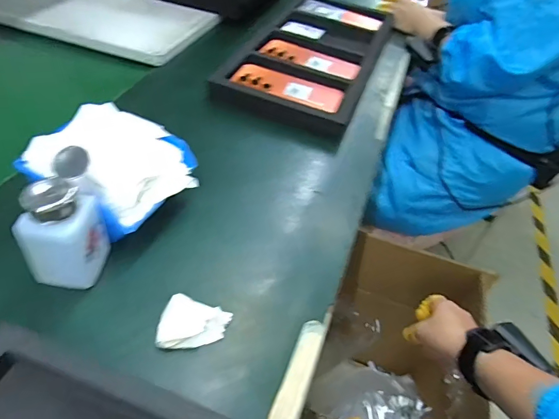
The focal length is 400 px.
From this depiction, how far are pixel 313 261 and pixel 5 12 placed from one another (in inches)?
29.45

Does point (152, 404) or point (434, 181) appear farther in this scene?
point (434, 181)

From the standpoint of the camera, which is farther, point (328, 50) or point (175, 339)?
point (328, 50)

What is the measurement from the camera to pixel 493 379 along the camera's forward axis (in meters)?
0.421

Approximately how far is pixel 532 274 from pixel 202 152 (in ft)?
4.298

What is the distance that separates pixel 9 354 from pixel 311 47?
690 mm

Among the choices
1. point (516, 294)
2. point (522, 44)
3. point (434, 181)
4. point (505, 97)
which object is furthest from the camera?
point (516, 294)

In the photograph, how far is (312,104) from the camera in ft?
2.008

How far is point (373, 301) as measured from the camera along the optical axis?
0.922 m

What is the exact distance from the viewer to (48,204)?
303 millimetres

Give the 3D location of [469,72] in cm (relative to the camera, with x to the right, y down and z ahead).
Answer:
(34.4, -25.0, 75.2)

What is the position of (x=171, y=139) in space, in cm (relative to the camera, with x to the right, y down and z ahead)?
(-12.2, -7.9, 44.0)

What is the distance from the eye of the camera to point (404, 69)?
0.821 meters

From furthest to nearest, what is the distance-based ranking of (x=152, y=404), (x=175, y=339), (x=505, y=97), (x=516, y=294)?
(x=516, y=294)
(x=505, y=97)
(x=175, y=339)
(x=152, y=404)

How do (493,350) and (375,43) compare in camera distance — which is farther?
(375,43)

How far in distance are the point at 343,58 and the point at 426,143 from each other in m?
0.276

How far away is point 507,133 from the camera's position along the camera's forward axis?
85.3 centimetres

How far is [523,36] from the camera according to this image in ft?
2.313

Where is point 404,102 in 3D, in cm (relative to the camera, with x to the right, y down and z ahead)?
(31.2, -27.0, 102.8)

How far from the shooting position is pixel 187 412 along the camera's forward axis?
0.279 metres

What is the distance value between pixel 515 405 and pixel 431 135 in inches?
23.64

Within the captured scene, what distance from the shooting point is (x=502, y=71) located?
710 millimetres

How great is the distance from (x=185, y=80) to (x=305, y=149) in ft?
0.923
